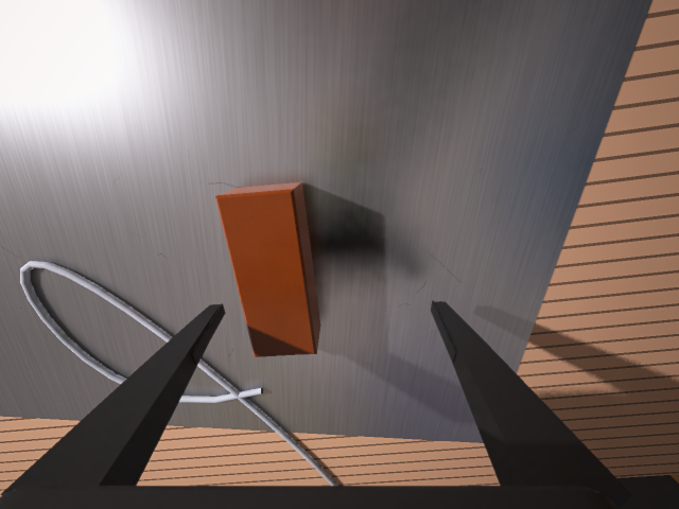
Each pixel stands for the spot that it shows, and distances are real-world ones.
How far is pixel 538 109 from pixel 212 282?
0.19 metres

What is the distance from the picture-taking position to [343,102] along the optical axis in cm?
12.6

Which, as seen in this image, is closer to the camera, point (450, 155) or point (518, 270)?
point (450, 155)

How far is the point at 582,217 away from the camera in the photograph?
0.14m

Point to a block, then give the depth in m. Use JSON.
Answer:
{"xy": [273, 266], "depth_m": 0.126}

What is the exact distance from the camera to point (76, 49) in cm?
12.0

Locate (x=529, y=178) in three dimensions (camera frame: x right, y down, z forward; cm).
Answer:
(9.4, -3.7, 13.6)

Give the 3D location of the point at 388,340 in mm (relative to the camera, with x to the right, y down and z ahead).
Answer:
(31, 54, 172)

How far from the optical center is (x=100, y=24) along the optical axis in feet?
0.38

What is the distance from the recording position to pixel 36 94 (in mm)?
127

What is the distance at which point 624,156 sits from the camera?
132mm

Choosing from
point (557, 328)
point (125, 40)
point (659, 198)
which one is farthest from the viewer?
point (557, 328)

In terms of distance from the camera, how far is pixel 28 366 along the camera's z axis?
18.5 centimetres

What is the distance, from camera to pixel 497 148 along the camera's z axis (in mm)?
132

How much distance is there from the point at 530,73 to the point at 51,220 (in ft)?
0.81

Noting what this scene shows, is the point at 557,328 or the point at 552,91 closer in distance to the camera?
the point at 552,91

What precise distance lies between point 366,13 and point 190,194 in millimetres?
115
